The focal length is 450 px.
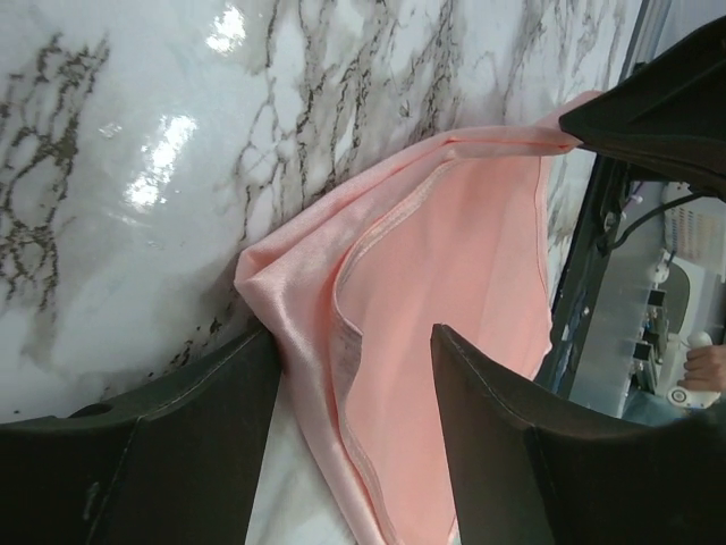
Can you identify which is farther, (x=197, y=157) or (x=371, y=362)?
(x=371, y=362)

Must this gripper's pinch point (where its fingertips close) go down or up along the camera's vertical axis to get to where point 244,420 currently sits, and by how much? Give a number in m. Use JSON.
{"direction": "down", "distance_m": 0.021}

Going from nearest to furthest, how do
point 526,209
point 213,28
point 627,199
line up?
point 213,28 < point 526,209 < point 627,199

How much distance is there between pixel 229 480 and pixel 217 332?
0.044 m

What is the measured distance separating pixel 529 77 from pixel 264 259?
230mm

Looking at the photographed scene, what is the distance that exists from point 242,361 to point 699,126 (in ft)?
0.688

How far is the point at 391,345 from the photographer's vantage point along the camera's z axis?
8.00 inches

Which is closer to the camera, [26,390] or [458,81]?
[26,390]

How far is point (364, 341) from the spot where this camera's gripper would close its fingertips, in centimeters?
4.0

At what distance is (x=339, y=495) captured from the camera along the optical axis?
0.188m

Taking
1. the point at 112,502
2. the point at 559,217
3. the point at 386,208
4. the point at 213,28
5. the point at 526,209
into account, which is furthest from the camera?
the point at 559,217

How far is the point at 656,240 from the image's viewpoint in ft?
2.597

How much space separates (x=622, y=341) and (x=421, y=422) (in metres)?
0.598

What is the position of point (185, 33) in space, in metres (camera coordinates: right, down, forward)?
(-0.047, -0.064, 0.114)

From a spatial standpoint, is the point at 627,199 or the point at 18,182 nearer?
the point at 18,182

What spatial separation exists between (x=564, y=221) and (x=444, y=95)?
8.74 inches

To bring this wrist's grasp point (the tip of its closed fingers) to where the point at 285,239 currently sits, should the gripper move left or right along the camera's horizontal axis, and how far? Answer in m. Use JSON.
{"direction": "left", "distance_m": 0.020}

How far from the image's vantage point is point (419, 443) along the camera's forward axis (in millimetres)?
238

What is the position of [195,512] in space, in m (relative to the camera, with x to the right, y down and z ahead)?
(-0.035, 0.048, 0.090)

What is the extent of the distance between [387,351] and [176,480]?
12.8cm

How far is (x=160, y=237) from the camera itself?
0.389 feet

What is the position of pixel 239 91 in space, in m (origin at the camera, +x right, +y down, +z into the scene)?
(-0.037, -0.054, 0.129)

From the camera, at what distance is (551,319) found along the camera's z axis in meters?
0.409

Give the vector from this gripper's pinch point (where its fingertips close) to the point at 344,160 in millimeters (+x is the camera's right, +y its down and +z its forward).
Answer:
(-2, -63, 17)

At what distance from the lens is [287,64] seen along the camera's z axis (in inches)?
5.52

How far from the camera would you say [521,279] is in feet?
1.036

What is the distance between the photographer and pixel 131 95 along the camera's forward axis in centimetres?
10.7
